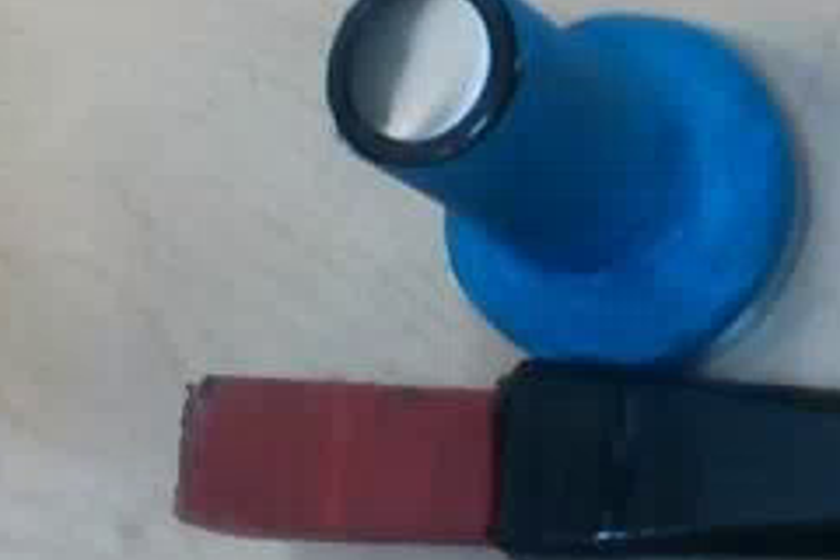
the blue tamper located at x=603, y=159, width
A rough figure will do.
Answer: 5 cm
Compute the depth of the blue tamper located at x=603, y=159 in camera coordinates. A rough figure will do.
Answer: 26 cm
